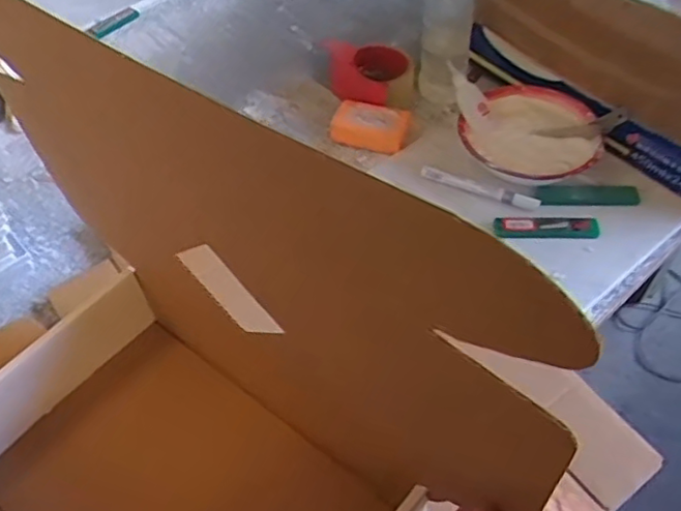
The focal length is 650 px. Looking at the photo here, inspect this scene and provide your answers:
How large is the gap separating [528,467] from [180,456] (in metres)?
0.344

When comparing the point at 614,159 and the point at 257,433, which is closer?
the point at 257,433

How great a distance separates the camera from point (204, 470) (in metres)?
0.570

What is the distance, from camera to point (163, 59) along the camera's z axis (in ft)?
3.189

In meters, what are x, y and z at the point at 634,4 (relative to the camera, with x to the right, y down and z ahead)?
(0.298, -0.254, 0.658)

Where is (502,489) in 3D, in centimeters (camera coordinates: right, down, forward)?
(9.3, 13.5, 37.5)

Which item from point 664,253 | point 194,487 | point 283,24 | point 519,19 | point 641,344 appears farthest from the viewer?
point 641,344

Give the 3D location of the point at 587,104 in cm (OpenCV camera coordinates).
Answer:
(29.5, -18.0, 77.6)

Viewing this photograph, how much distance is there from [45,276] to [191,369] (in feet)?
0.798

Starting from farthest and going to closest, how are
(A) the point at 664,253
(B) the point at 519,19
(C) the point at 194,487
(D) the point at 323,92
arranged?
(D) the point at 323,92 → (B) the point at 519,19 → (A) the point at 664,253 → (C) the point at 194,487

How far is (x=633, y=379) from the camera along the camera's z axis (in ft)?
4.626

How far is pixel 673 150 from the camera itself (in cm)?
71.9

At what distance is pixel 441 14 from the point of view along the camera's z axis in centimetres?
79.4

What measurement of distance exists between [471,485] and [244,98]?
653 mm

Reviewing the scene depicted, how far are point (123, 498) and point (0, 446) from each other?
117 mm

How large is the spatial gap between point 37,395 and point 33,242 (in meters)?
0.241

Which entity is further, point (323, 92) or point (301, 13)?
point (301, 13)

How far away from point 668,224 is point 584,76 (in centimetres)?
19.6

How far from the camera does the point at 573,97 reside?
78.7 cm

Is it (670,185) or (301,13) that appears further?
(301,13)

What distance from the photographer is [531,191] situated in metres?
0.738

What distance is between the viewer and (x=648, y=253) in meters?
0.705

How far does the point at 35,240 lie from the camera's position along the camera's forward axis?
0.765m
